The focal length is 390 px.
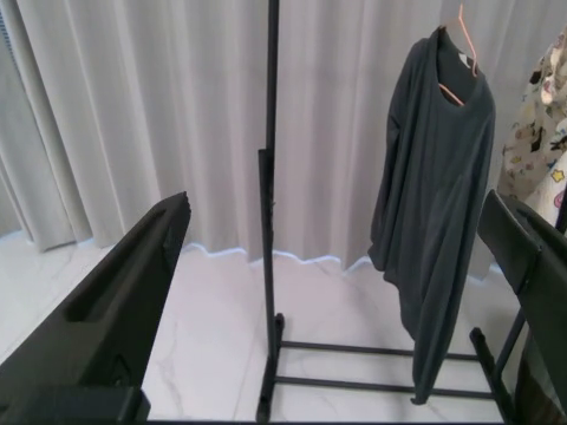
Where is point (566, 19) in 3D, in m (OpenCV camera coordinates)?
(0.872, -0.596, 1.124)

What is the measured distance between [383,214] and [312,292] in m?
0.664

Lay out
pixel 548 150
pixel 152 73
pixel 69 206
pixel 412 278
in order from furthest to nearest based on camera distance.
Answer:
pixel 69 206 > pixel 152 73 > pixel 412 278 > pixel 548 150

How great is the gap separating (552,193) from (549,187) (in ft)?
0.043

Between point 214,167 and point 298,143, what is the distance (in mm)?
357

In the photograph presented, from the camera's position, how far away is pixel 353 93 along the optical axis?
4.489 feet

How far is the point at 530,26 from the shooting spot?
1.157 m

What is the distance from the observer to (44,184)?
166.8 centimetres

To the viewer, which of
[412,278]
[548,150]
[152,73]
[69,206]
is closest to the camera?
[548,150]

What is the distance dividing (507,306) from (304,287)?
0.817m

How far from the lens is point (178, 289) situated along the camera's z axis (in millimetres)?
1567

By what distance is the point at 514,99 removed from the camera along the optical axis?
1.273 m

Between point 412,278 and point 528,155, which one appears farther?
point 412,278

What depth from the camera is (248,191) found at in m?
1.602

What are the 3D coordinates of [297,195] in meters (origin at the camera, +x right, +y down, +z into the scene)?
(0.060, -0.070, 1.609)

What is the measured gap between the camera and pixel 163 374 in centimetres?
123.2

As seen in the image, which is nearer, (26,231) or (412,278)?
(412,278)

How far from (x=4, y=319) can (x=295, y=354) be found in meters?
1.063

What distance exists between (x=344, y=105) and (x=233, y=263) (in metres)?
0.819

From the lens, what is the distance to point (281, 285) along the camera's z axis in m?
1.594

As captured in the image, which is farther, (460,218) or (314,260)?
(314,260)

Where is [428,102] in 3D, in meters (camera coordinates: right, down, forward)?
(0.307, -0.233, 0.795)

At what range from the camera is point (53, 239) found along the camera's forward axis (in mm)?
1769
